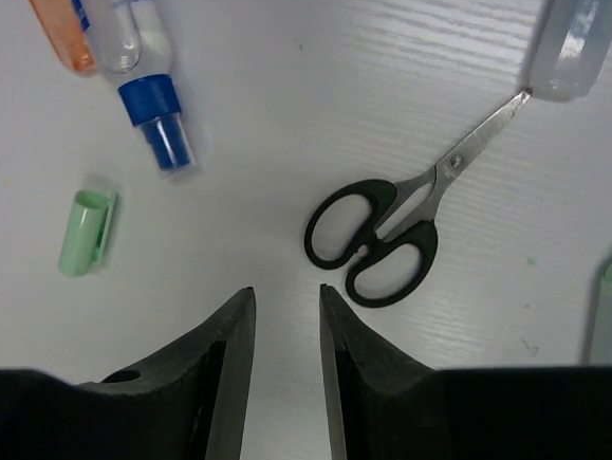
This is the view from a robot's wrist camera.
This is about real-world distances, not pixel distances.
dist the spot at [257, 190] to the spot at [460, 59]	4.1 inches
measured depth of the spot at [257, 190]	7.9 inches
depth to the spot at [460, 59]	7.0 inches
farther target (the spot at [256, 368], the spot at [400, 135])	The spot at [256, 368]
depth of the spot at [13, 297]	9.1 inches
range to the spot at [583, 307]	7.7 inches
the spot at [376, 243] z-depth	7.7 inches
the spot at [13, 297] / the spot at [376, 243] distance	8.1 inches
